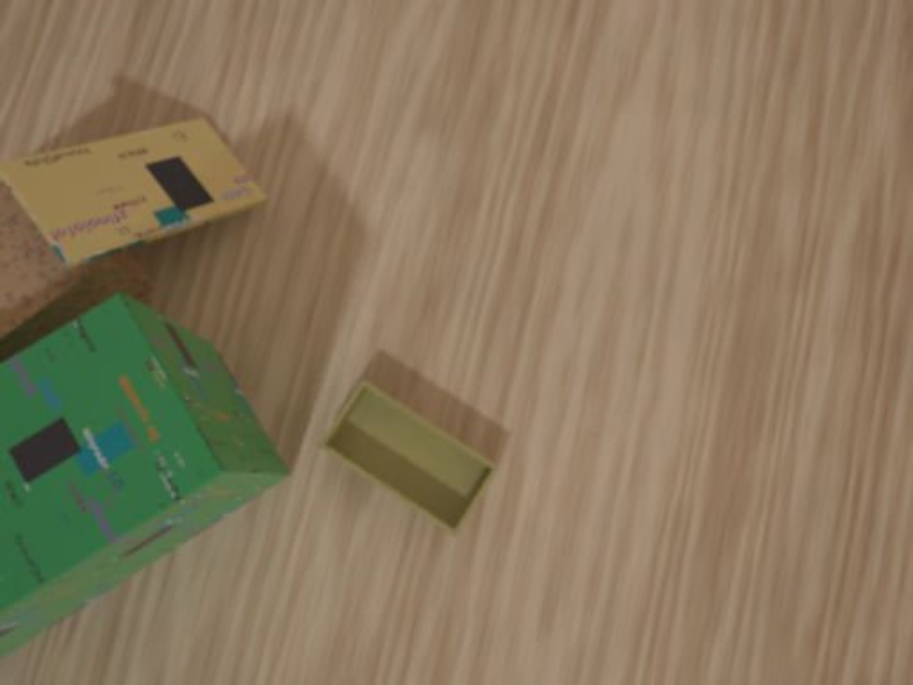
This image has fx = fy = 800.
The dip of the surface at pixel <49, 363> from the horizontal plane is 0°.
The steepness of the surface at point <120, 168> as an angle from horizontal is 38°.
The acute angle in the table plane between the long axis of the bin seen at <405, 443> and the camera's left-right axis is 33°.
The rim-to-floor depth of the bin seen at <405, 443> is 14 millimetres.
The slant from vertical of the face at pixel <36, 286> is 90°.
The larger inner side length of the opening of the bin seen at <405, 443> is 68 millimetres.
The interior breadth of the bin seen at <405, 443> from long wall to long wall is 31 millimetres.
